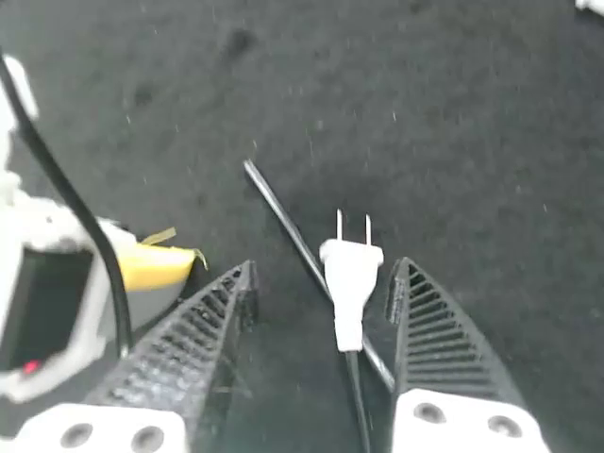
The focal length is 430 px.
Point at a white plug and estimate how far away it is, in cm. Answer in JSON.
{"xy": [351, 263], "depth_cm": 16.6}
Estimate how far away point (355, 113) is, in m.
0.20
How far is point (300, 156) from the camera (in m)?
0.20
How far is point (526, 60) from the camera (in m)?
0.20
